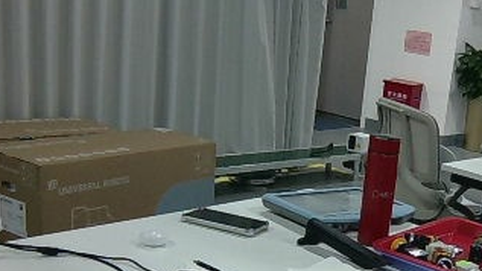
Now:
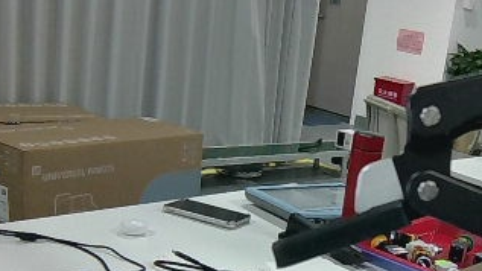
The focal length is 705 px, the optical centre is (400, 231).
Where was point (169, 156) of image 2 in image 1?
[183, 165]
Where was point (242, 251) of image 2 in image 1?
[263, 259]
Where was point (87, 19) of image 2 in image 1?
[97, 32]
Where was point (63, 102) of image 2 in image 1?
[76, 116]
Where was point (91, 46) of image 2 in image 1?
[102, 59]
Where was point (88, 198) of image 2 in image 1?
[105, 210]
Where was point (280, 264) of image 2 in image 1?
moved
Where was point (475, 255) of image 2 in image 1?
out of view
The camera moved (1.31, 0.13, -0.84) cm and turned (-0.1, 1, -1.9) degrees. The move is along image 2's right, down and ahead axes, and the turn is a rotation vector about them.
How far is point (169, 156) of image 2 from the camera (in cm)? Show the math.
In image 1: (183, 165)
Lens distortion: small
Corrected for the turn = (183, 165) rotated by (0.1, -1, 1.9) degrees = (172, 156)
Parallax in x = 172 − 169 = 3 px, too small to triangulate
Estimated depth ≈ 324.0 cm
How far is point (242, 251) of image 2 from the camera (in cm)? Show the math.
In image 1: (263, 259)
Lens distortion: small
Corrected for the turn = (263, 259) rotated by (0.1, -1, 1.9) degrees = (249, 253)
Parallax in x = 249 − 242 = 7 px, too small to triangulate
Estimated depth ≈ 128.9 cm
